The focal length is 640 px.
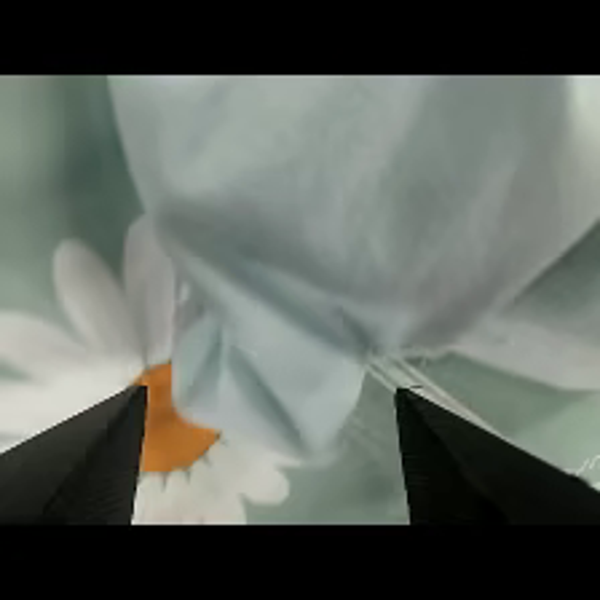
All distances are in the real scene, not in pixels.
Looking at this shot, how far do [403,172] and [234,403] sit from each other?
0.084 metres

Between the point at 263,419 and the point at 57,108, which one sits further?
the point at 263,419

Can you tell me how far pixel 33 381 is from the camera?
161 mm

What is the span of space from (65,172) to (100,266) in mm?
24

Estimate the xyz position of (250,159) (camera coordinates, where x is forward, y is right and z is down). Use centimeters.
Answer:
(16.1, -0.7, -3.8)

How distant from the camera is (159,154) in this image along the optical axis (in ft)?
0.502

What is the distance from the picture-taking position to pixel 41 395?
163 mm

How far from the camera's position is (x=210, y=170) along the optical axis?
15.8 centimetres

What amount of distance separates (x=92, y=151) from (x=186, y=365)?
0.211 ft

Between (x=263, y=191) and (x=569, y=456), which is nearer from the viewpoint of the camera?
(x=263, y=191)

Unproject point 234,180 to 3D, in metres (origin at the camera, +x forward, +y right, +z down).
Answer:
(0.161, -0.011, -0.033)

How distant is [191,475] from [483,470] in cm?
13.1

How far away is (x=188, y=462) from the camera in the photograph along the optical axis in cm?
19.7

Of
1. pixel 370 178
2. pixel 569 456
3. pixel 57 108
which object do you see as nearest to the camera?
pixel 57 108

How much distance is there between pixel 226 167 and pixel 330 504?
140mm

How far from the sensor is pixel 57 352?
16.1 centimetres

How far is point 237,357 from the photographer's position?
18.7 cm

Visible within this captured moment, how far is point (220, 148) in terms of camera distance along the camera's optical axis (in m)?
0.158

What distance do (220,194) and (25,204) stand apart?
0.046 m

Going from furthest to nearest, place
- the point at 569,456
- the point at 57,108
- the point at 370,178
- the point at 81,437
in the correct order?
the point at 569,456 > the point at 370,178 > the point at 57,108 > the point at 81,437

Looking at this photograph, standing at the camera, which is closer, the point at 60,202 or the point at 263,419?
the point at 60,202

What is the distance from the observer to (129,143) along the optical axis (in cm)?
15.0

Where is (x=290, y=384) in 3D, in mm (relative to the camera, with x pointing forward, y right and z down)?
(199, 3, 23)
